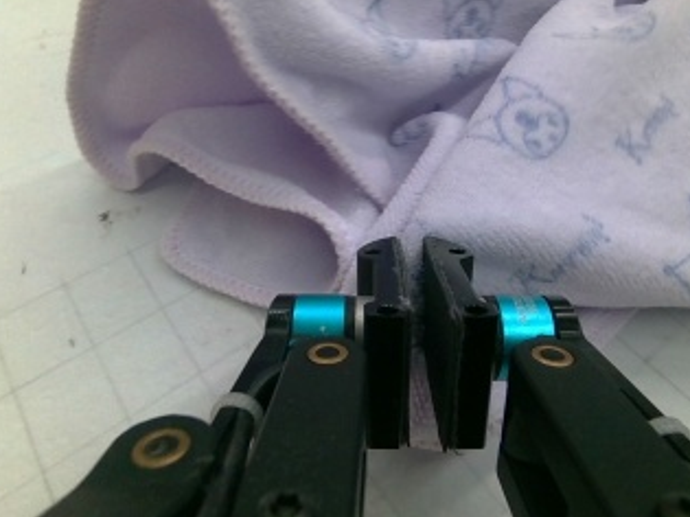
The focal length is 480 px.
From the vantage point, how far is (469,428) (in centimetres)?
8.1

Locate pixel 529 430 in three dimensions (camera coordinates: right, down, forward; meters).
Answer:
(0.026, 0.025, 0.067)

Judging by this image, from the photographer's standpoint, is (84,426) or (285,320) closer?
(285,320)

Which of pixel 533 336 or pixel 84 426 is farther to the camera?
pixel 84 426

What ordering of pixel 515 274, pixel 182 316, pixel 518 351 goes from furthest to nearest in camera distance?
pixel 182 316 > pixel 515 274 > pixel 518 351

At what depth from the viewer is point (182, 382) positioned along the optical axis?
12.5 centimetres

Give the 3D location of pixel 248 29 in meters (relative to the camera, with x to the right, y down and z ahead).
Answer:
(-0.023, -0.054, 0.113)

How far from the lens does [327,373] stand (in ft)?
0.221

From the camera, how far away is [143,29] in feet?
0.445

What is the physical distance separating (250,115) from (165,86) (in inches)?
1.07

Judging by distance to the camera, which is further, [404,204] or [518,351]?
[404,204]

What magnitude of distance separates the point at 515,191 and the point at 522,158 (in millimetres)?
11

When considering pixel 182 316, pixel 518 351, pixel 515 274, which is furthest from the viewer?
pixel 182 316

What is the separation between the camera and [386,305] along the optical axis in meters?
0.081

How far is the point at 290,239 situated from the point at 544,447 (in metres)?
0.104

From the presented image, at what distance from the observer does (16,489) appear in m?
0.110

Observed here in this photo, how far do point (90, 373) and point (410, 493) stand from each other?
87 mm

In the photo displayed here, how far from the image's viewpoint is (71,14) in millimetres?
229

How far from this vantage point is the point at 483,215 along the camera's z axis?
11.1 centimetres

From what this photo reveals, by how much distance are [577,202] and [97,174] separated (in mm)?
153

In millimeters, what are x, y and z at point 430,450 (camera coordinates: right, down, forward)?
(21, 46, 114)

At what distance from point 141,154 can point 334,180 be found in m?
0.063

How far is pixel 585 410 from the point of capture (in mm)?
59
